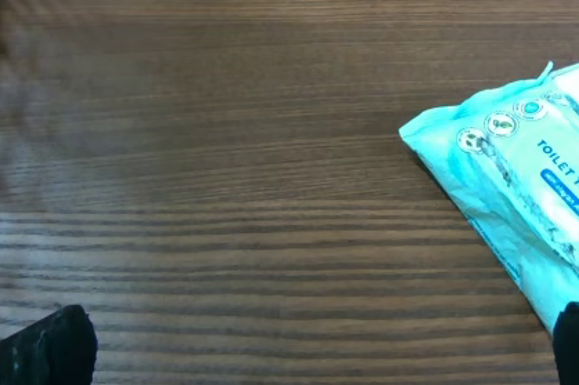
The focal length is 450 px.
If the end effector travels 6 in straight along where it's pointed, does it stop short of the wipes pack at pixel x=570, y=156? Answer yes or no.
No.
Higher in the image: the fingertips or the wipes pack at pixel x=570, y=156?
The wipes pack at pixel x=570, y=156.
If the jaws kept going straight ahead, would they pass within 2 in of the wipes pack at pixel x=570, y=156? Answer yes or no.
No.
